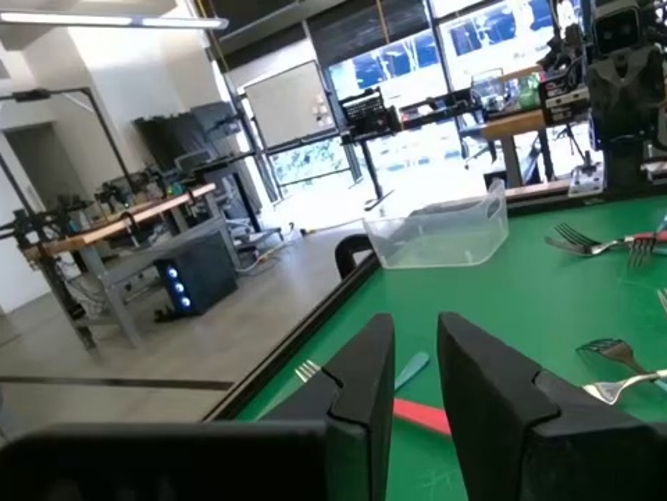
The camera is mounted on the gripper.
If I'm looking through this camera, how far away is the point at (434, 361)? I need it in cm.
42.9
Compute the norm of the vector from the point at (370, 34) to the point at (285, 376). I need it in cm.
429.6
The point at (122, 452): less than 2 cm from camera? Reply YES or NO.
NO
